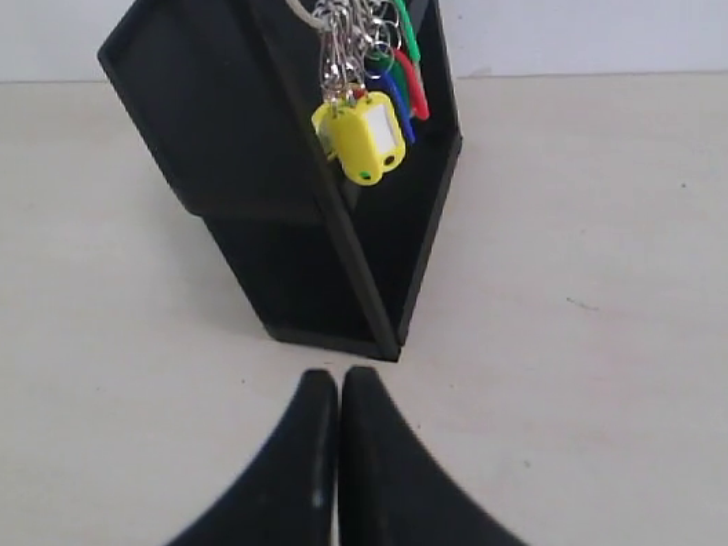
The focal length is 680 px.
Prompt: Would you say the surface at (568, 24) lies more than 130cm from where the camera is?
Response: no

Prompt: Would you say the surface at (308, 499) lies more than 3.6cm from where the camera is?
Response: yes

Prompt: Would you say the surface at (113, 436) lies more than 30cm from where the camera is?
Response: yes

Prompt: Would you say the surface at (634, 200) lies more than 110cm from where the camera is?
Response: no

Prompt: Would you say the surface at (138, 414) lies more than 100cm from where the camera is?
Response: no

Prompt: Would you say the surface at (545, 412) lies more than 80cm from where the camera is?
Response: no

